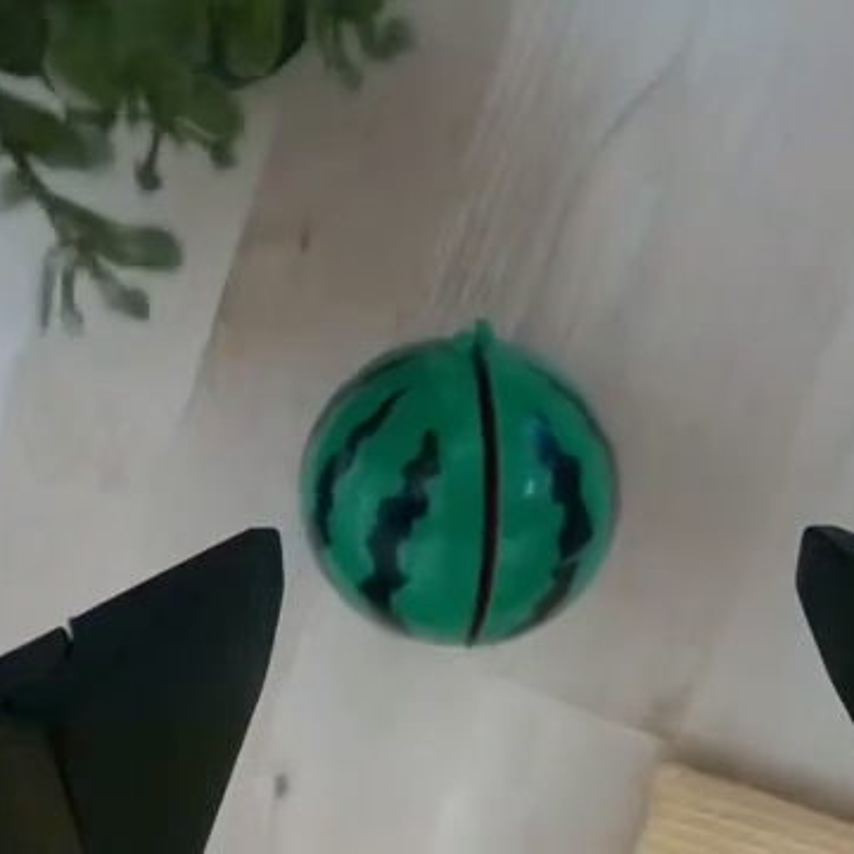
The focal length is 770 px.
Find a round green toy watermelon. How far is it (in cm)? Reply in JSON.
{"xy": [459, 461], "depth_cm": 12.9}
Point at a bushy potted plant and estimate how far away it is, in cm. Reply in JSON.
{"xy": [153, 81], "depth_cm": 8.3}
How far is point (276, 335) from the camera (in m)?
0.194
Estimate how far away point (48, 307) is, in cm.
20.2
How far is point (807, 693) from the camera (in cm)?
18.0
